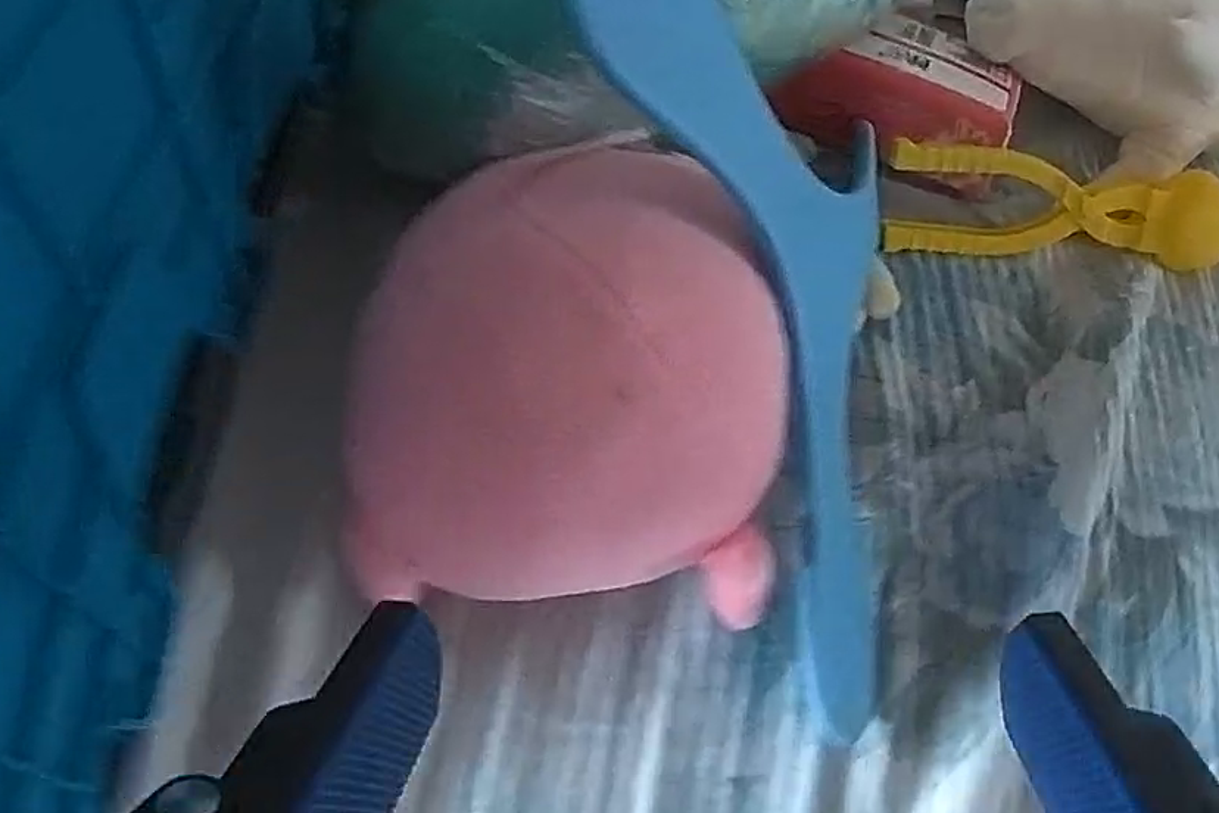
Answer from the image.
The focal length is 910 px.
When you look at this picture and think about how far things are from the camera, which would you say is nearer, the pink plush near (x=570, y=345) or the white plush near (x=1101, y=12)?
The pink plush.
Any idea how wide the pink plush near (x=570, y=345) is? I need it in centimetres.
13 centimetres.
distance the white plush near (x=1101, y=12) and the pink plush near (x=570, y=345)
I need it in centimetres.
32 centimetres.
